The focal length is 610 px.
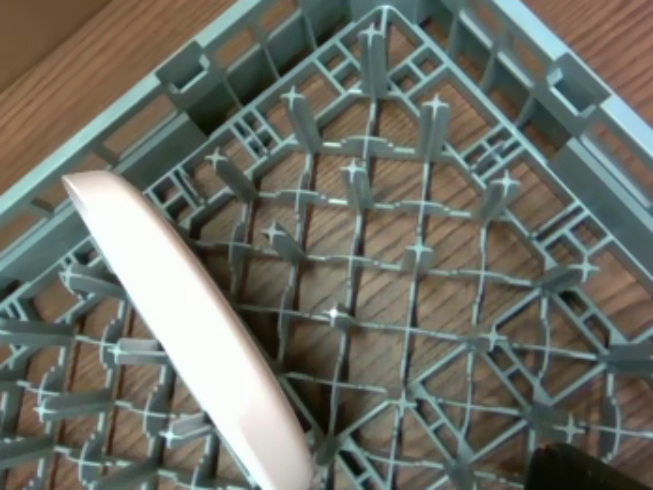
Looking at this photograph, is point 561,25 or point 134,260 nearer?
point 134,260

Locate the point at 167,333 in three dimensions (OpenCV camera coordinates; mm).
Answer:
(-54, 30, 201)

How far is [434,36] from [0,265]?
312mm

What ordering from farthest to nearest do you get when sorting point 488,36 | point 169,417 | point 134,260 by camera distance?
point 169,417, point 488,36, point 134,260

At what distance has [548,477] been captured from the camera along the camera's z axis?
96mm

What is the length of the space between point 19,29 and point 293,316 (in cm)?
28.5

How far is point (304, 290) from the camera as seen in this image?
390 mm

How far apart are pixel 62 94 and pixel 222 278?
19.9 cm

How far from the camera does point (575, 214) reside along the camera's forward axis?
375 millimetres

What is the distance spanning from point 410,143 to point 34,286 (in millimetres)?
269

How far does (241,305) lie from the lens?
0.391 m

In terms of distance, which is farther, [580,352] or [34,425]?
[34,425]

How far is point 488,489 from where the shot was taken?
0.353m

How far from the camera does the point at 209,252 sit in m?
0.398

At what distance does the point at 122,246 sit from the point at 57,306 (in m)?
0.234

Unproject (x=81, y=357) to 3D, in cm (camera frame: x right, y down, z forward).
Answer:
(-16.8, 7.7, 39.7)

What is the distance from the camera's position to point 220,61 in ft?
1.214

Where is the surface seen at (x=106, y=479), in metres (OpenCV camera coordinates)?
(-0.135, 0.144, 0.354)

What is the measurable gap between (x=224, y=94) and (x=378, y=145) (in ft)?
0.335

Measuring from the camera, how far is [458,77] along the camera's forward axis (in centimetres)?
39.5

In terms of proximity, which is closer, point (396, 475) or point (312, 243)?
point (396, 475)

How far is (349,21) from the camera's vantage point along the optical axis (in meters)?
0.404

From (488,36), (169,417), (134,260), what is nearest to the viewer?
(134,260)
